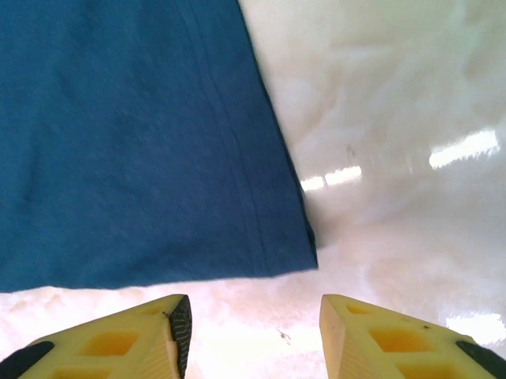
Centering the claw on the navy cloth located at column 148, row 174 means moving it 53 mm to the left and 13 mm up.
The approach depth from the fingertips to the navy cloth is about 76 mm.
